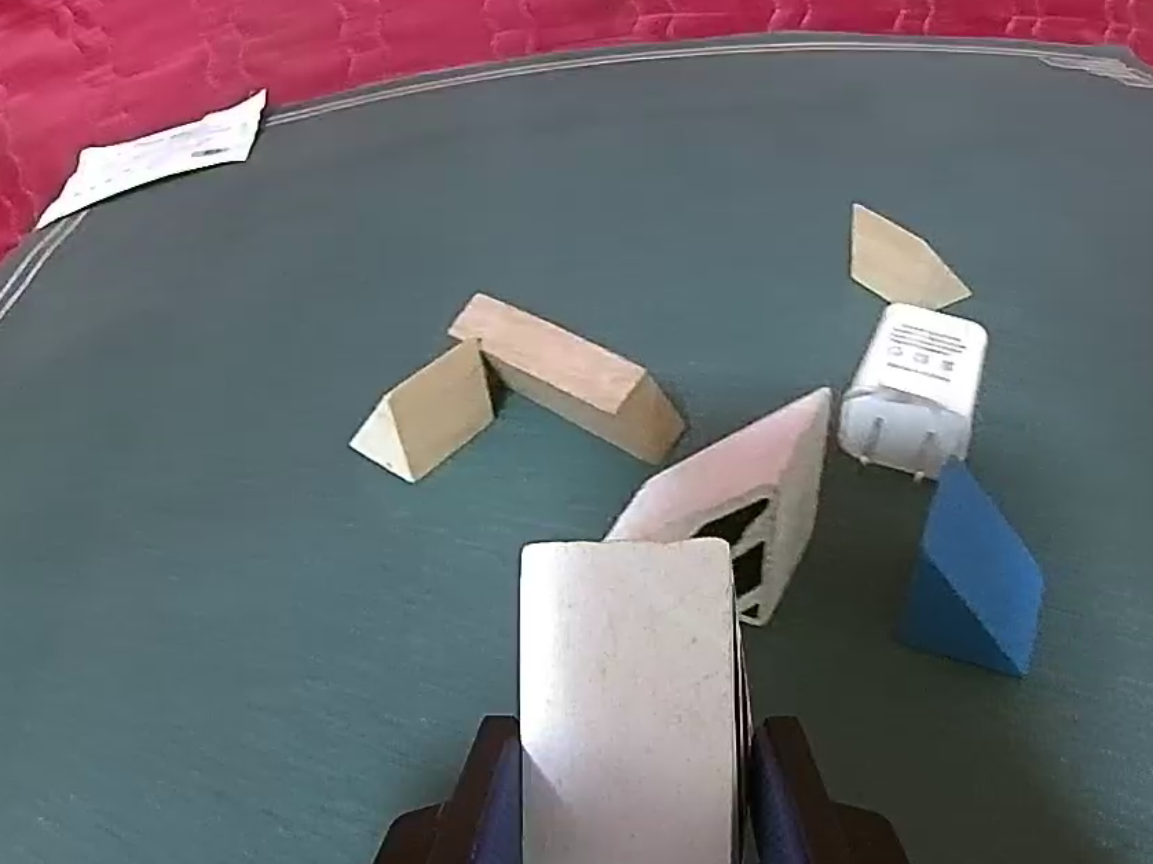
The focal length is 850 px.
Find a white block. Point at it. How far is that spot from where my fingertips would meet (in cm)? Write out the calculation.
Where the fingertips would meet: pixel (648, 740), depth ≈ 13.1 cm
White block: pixel (630, 659), depth ≈ 11.1 cm
Ahead = object depth - fingertip depth = 11.1 - 13.1 = -2.0 cm
Right of the fingertips ≈ -0.2 cm
Down from the fingertips ≈ -1.6 cm
Total distance = √(ahead² + right² + down²) = √((-2.0)² + (-0.2)² + (-1.6)²) = 2.6 cm
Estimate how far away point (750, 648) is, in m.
0.17
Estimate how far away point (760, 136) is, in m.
0.36
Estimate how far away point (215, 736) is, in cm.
15.6
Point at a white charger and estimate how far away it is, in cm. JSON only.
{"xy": [914, 392], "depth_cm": 18.4}
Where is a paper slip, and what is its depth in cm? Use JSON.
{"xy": [218, 138], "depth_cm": 43.1}
